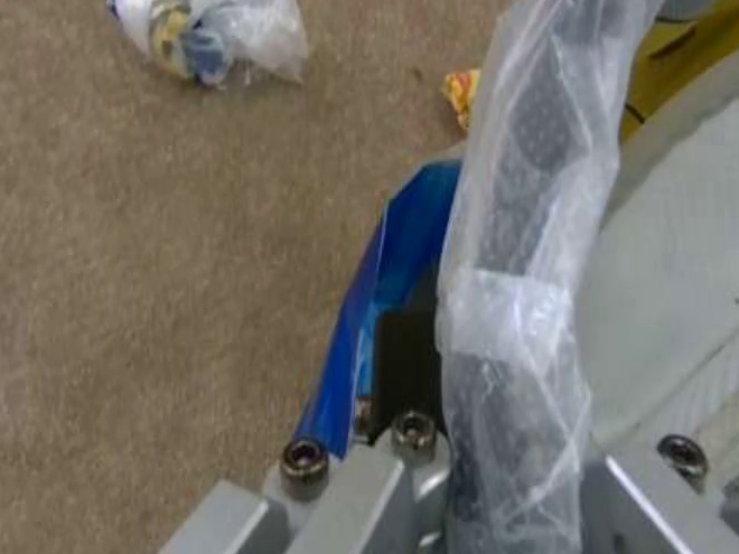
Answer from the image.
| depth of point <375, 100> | 0.491m |
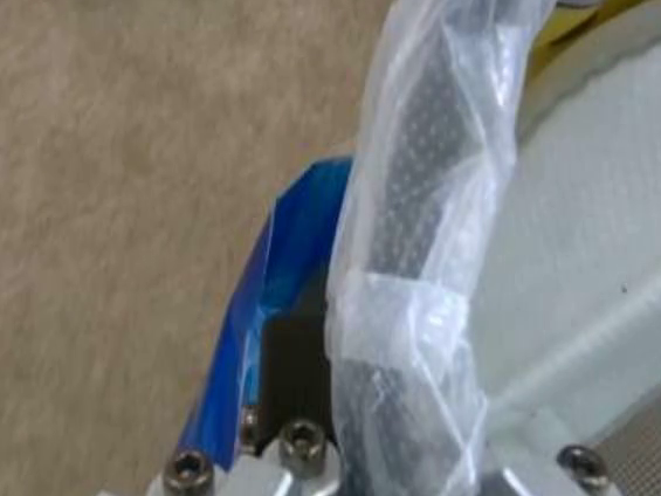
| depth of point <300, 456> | 0.095m |
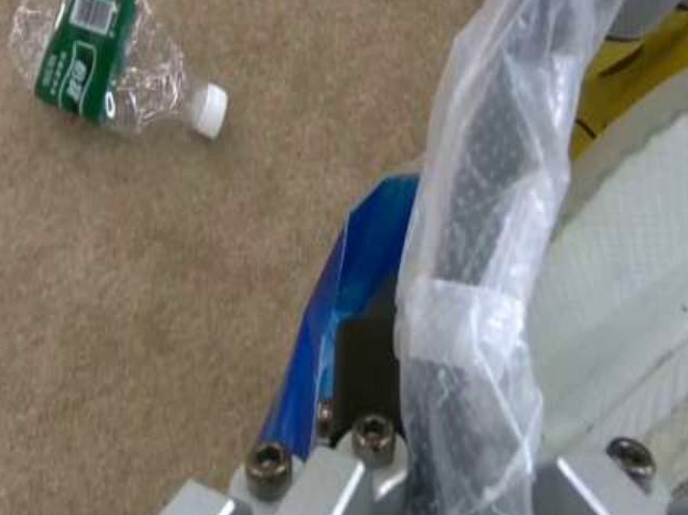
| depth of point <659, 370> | 0.150m |
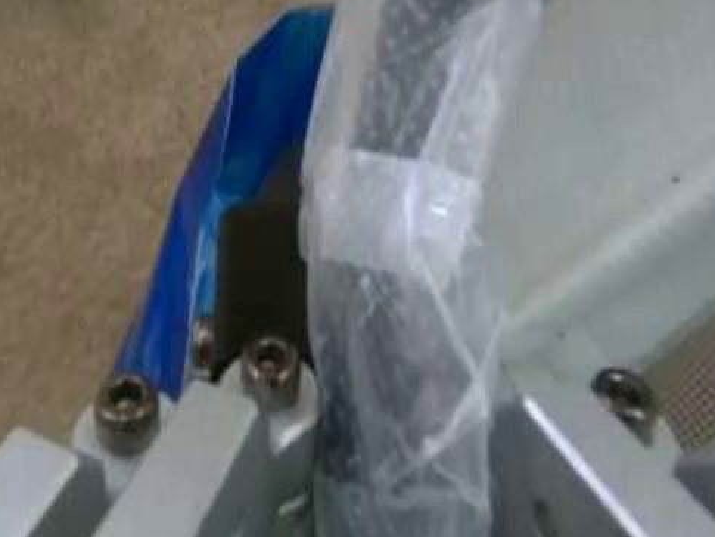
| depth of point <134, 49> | 0.415m |
